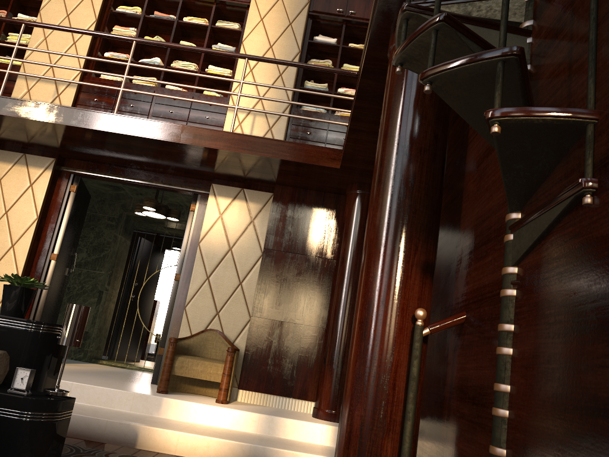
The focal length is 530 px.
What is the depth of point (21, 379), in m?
2.151
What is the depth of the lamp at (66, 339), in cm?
232.2
